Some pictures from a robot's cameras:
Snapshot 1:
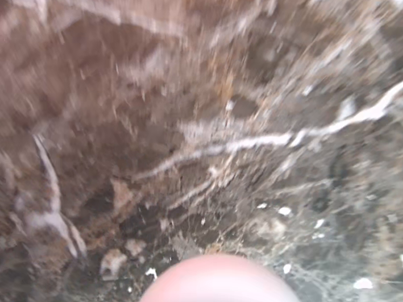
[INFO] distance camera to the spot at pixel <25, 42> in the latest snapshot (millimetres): 226
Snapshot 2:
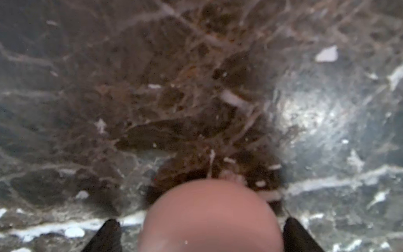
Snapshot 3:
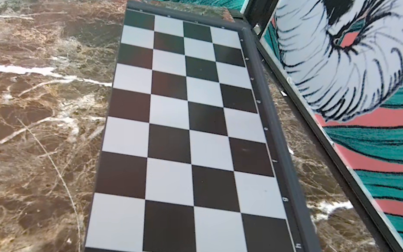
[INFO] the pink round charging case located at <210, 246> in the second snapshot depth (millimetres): 83
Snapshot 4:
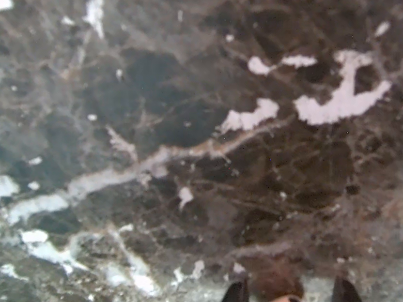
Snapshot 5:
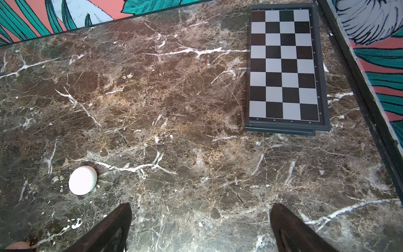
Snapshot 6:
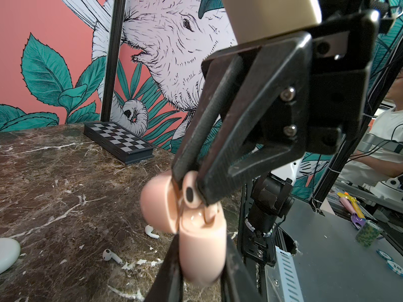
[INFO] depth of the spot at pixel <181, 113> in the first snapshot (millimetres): 209
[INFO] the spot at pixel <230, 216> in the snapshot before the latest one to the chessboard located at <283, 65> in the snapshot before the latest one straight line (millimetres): 269
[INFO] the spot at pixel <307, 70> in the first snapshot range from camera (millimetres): 205
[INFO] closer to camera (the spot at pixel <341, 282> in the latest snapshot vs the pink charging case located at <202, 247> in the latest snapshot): pink charging case located at <202, 247> in the latest snapshot
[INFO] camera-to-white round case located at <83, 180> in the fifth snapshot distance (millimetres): 264
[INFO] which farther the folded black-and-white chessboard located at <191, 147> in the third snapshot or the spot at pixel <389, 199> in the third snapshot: spot at pixel <389, 199> in the third snapshot
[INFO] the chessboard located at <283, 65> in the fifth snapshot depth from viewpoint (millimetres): 258
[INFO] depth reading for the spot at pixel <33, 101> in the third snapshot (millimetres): 219
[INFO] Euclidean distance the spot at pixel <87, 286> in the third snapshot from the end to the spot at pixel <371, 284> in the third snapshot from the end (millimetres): 91
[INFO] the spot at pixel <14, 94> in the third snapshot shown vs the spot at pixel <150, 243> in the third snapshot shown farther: spot at pixel <14, 94> in the third snapshot shown
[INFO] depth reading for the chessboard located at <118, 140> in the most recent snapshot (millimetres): 578
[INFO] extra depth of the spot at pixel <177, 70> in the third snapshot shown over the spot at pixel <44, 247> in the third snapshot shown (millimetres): 89
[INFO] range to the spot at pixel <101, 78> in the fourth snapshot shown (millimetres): 86
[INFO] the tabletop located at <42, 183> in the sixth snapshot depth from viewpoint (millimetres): 370
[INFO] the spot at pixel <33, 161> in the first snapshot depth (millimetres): 214
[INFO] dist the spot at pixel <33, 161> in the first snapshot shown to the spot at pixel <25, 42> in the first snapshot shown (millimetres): 72
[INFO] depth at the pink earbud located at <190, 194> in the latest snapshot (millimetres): 76
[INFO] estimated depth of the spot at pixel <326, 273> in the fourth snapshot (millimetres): 92
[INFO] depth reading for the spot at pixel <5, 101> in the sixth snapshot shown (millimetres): 499
